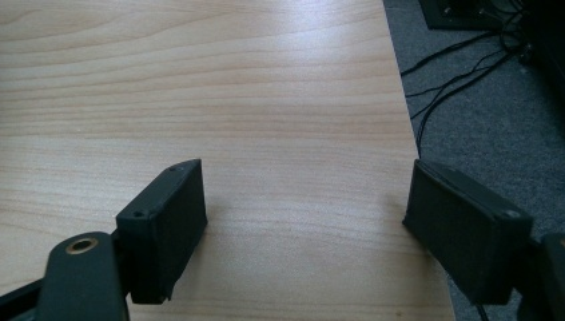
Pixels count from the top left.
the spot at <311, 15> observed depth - 16.1 cm.
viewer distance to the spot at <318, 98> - 13.2 cm.
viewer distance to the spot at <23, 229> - 10.3 cm.
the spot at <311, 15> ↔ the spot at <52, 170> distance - 14.5 cm.
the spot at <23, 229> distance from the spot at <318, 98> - 12.5 cm.
